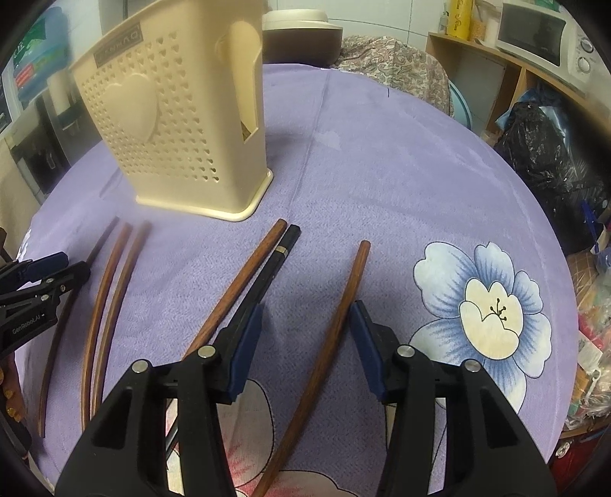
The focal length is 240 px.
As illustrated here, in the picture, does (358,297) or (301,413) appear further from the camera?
(358,297)

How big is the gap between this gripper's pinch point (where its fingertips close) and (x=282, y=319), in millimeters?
15

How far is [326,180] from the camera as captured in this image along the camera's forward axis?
0.189 m

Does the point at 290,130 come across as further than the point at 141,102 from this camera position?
Yes

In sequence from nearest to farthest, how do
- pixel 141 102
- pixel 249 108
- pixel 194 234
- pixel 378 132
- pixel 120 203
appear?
pixel 141 102 < pixel 249 108 < pixel 194 234 < pixel 120 203 < pixel 378 132

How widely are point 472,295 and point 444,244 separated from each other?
44mm

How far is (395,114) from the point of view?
10.79 inches

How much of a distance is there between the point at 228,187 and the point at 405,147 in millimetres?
189

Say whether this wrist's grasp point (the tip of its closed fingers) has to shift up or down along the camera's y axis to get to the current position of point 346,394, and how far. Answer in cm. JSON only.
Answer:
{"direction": "down", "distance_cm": 3.8}

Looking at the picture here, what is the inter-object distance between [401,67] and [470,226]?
60.6 cm

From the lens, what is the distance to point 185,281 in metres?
0.138

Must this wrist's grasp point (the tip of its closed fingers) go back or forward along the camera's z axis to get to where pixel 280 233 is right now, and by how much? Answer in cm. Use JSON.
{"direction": "forward", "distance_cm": 2.5}

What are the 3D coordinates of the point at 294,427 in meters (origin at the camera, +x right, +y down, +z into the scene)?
(-0.006, 0.089, 0.090)

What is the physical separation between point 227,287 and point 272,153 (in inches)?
5.50

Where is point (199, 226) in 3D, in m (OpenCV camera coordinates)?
(-0.080, -0.015, 0.163)

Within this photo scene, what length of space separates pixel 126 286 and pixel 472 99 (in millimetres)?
1270

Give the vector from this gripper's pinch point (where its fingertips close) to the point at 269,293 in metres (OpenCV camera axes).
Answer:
(-0.022, -0.009, 0.004)

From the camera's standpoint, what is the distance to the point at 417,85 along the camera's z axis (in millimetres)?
519

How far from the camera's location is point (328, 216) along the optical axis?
16.6cm

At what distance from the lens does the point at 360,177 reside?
0.191 m

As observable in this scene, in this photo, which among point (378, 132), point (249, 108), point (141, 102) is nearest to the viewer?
point (141, 102)

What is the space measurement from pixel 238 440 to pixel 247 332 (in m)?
0.065

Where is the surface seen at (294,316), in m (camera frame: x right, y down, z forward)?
(-0.006, 0.038, 0.125)

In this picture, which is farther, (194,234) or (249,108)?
(194,234)

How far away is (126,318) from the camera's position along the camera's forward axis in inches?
4.70

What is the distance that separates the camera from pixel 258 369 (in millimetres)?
108

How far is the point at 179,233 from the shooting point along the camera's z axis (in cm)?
16.0
